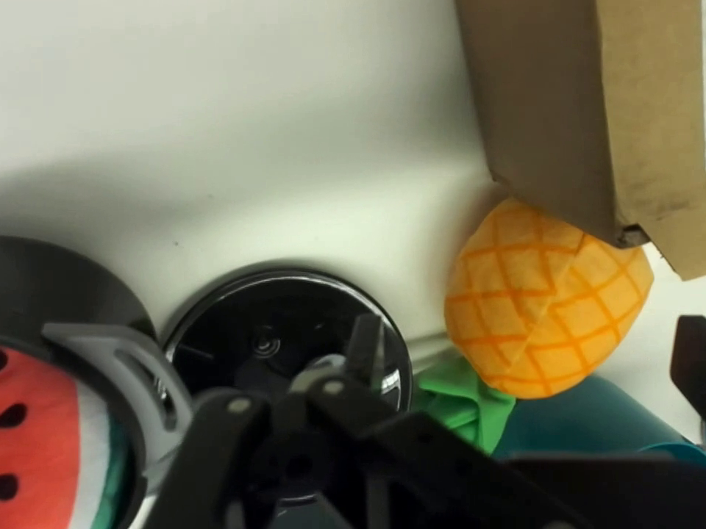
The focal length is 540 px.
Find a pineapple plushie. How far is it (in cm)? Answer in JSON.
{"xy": [548, 294], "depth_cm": 22.6}
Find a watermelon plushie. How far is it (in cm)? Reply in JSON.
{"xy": [11, 433], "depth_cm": 17.2}
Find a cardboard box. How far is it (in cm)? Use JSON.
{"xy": [537, 132], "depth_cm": 19.7}
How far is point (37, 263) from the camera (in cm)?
19.6
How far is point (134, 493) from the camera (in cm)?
18.5
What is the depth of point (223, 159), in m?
0.23
